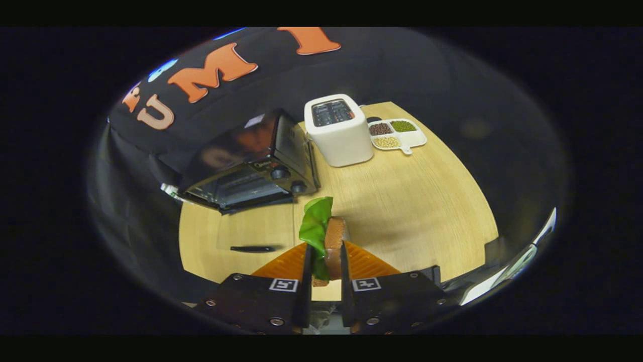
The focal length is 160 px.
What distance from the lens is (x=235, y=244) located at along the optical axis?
0.41 m

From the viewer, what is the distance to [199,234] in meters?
0.50

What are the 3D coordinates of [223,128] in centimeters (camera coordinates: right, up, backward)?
(-46.4, 30.8, -59.7)

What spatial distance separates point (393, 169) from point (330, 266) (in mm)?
318

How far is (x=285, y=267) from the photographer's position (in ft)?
0.32

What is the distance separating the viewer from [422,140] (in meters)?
0.38

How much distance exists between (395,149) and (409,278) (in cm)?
38.9

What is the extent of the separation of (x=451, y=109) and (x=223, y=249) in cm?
116.5

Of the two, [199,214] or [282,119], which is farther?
[199,214]

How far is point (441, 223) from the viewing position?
0.27m

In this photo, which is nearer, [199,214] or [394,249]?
[394,249]

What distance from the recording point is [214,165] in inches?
12.04

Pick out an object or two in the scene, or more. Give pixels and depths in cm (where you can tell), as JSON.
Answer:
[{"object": "sandwich", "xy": [333, 240], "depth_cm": 14.7}, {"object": "black toaster oven", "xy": [251, 168]}, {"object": "wooden bench", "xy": [412, 201], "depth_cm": 31.9}, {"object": "white toaster", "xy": [339, 130], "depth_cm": 30.9}]

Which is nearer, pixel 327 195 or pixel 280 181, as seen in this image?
pixel 280 181

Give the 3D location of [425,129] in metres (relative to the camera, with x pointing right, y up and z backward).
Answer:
(0.300, 0.199, -0.400)

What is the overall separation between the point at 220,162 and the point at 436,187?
1.577ft

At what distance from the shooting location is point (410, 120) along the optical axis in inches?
17.43

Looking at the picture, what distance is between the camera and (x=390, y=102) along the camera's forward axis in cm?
53.3
